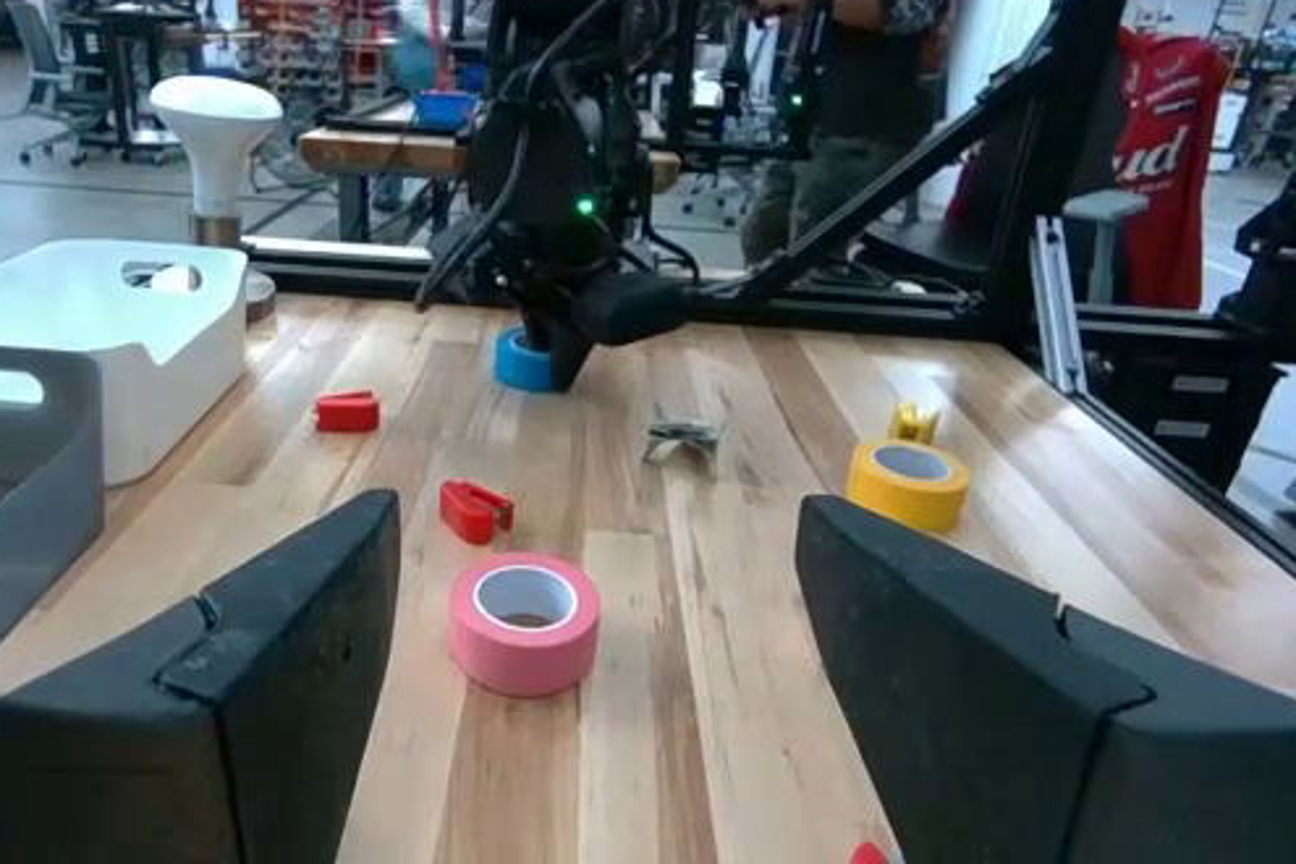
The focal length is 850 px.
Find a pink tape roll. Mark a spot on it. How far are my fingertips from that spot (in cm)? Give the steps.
Where the fingertips would meet: pixel (613, 549), depth ≈ 11.0 cm
Pink tape roll: pixel (524, 600), depth ≈ 34.7 cm
Forward = object depth - fingertip depth = 34.7 - 11.0 = 23.7 cm
Right of the fingertips ≈ -1.4 cm
Down from the fingertips ≈ 6.3 cm
Total distance = √(forward² + right² + down²) = √(23.7² + (-1.4)² + 6.3²) = 24.6 cm
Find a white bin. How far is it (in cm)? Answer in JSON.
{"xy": [48, 302], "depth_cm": 53.5}
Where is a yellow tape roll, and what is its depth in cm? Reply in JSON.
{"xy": [909, 480], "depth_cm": 44.3}
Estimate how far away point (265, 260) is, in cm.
79.6
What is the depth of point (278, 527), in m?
0.42
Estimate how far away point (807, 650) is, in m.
0.36
